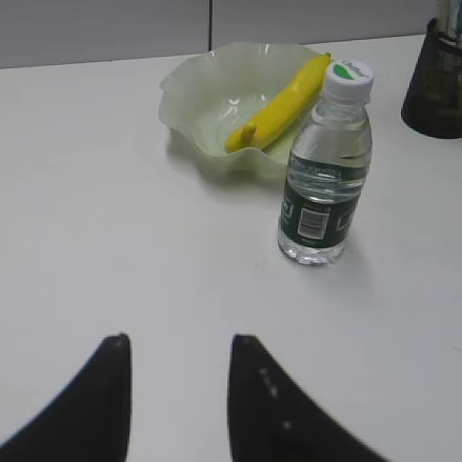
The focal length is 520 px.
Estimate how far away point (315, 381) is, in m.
0.37
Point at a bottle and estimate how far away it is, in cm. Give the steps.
Position in the image: (329, 158)
Opposite edges: (291, 154), (368, 171)
Span in pixels = √((368 - 291)² + (171 - 154)²) = 79 px
True span ≈ 5.6 cm
Distance = focal length × true span / span in pixels = 520 × 5.6 / 79 = 36.9 cm
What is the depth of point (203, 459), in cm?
34.0
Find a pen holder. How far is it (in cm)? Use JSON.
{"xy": [454, 79], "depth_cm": 51.3}
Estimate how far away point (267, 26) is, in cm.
68.4
